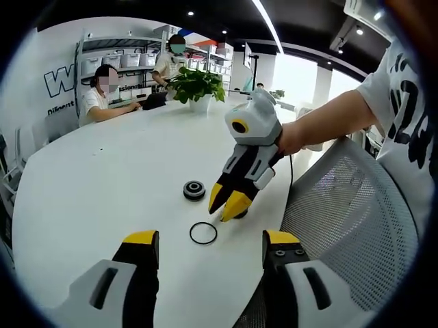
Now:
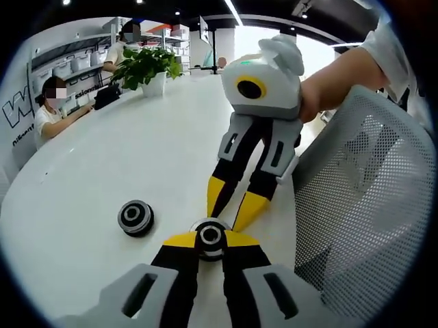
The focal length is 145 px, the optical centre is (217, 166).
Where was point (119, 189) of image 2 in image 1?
[181, 174]
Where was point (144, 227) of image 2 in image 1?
[202, 194]
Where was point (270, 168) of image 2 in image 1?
moved
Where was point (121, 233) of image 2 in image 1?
[182, 197]
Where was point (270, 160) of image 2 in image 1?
moved
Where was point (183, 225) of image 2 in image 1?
hidden
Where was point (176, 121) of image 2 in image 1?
[220, 140]
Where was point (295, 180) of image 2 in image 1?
[294, 193]
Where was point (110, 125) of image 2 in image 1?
[164, 129]
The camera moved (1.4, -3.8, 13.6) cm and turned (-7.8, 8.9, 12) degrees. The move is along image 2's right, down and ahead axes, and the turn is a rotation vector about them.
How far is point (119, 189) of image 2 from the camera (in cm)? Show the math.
Same point in image 1: (181, 174)
Lens distortion: too large to triangulate
Depth by eye ≈ 18.1 cm
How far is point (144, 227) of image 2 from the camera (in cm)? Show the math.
Same point in image 1: (202, 194)
Lens distortion: too large to triangulate
Depth by eye ≈ 12.6 cm
